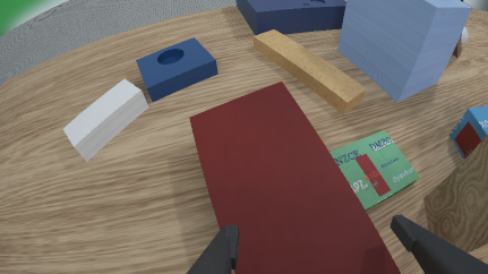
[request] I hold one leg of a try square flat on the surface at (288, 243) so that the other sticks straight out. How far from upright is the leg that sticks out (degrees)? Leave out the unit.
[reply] 9
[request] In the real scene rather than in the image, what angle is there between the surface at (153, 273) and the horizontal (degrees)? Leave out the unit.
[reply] 0
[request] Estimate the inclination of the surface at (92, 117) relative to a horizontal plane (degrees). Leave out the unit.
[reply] 0
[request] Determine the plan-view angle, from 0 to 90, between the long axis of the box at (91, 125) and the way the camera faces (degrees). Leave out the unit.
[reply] 42
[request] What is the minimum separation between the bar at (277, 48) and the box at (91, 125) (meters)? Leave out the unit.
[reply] 0.15
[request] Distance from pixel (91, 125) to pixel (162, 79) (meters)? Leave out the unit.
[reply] 0.09
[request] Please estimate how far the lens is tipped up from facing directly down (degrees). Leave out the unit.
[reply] 38
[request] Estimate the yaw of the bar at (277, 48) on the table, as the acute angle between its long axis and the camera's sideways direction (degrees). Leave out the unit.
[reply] 56
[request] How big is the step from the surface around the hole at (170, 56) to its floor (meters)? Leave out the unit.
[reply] 0.01
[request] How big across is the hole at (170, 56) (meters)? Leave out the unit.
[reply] 0.03
